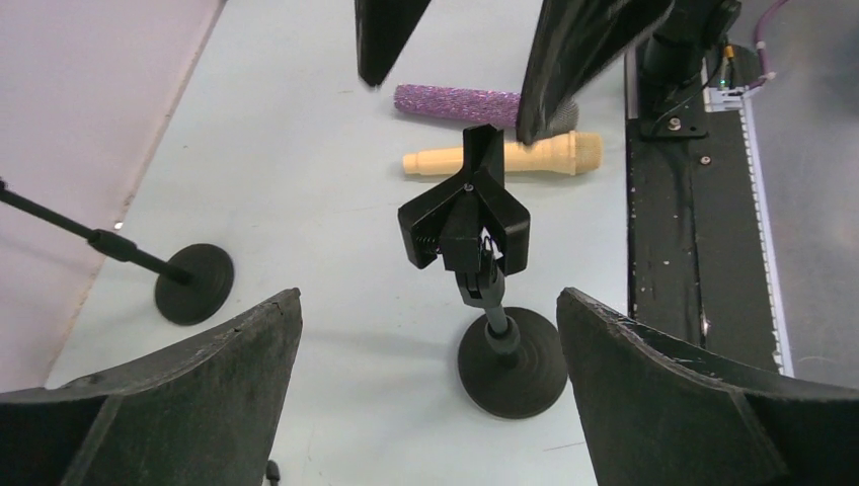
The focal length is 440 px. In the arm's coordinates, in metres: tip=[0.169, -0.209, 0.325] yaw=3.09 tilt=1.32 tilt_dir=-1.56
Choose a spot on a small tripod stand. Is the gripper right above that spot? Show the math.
Small tripod stand: pixel (511, 365)
Where the gripper would land: (510, 395)
Offset right in the image: about 0.004 m
Offset up in the image: about 0.027 m
Image right, in the arm's axes = (cos(yaw), sin(yaw)) = (cos(3.09), sin(3.09)) = (-0.999, 0.052)
Image up, in the arm's axes = (-sin(yaw), cos(yaw)) = (-0.052, -0.999)
Move = offset right * image right + offset up * image up = 0.004 * (-0.999, 0.052) + 0.027 * (-0.052, -0.999) = (-0.005, -0.027) m
Goal = tip + move = (0.169, -0.209) + (-0.005, -0.027) = (0.164, -0.236) m
Distance to move = sqrt((-0.005)^2 + (-0.027)^2) = 0.027 m
Lined up (within 0.02 m)? 0.027 >= 0.02, so no
